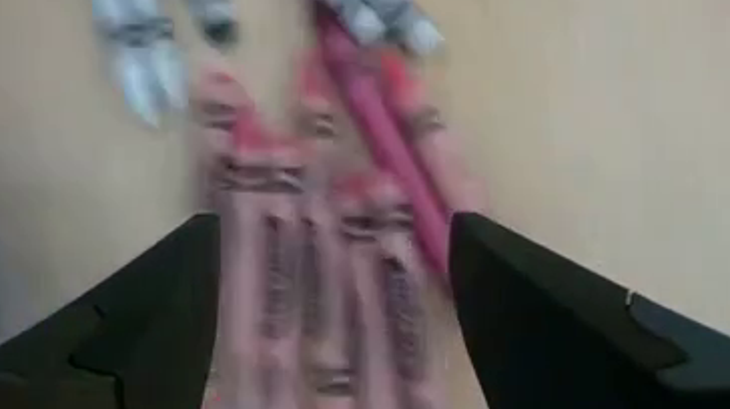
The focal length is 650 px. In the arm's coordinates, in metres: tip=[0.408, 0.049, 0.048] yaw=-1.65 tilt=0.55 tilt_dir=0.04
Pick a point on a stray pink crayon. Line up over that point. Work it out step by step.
Stray pink crayon: pixel (402, 279)
Going straight down, the gripper lands at: (337, 240)
Gap right in the picture: about 0.015 m
Gap up in the picture: about -0.009 m
Picture right, in the arm's axes = (cos(yaw), sin(yaw)) = (cos(-1.65), sin(-1.65)) = (-0.079, -0.997)
Picture up, in the arm's axes = (-sin(yaw), cos(yaw)) = (0.997, -0.079)
Move = gap right * picture right + gap up * picture up = 0.015 * (-0.079, -0.997) + (-0.009) * (0.997, -0.079) = (-0.010, -0.014) m
Target = tip + move = (0.408, 0.049) + (-0.010, -0.014) = (0.398, 0.035) m
Distance to move = sqrt((-0.010)^2 + (-0.014)^2) = 0.017 m
Already lined up (within 0.02 m)? 0.017 < 0.02, so yes
